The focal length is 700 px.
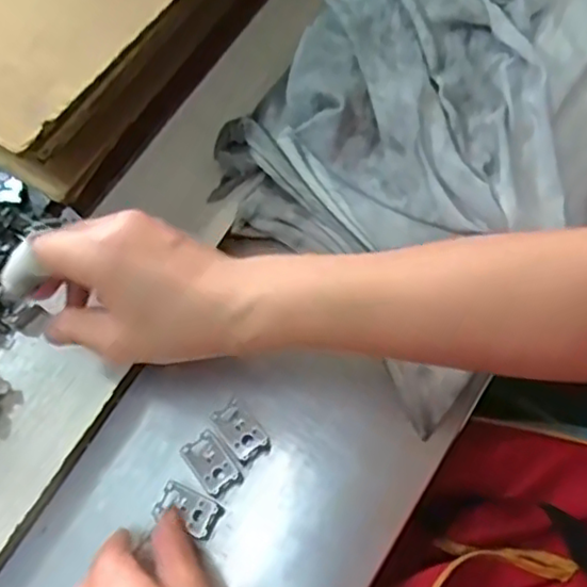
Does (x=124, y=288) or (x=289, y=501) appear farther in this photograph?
(x=289, y=501)

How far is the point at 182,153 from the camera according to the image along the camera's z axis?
1.772ft

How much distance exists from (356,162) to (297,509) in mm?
223

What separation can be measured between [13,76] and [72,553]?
0.281 meters

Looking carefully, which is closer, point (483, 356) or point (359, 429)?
point (483, 356)

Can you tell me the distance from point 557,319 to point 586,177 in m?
0.168

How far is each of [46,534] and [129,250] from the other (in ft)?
0.635

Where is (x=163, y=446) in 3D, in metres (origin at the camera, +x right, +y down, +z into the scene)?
(-0.082, 0.097, 0.440)

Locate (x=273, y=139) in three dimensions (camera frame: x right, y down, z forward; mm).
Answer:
(-13, -103, 468)

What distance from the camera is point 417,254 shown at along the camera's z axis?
0.354m

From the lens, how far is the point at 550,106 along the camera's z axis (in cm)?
43.4

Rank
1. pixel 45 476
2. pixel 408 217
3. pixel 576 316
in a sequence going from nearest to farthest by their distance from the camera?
pixel 576 316, pixel 45 476, pixel 408 217

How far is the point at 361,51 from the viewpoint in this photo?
45.0 centimetres

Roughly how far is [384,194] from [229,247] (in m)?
0.112

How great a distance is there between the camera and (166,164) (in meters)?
0.541

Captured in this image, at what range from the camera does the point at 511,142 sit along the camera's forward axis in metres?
0.432

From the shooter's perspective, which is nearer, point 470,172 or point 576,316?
point 576,316

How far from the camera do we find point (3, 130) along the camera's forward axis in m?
0.376

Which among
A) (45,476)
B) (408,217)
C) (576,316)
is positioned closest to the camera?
(576,316)

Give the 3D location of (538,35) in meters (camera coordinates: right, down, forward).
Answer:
(0.158, -0.166, 0.452)

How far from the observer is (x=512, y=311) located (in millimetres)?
347

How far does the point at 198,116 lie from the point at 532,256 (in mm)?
302

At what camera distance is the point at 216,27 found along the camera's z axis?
20.28 inches
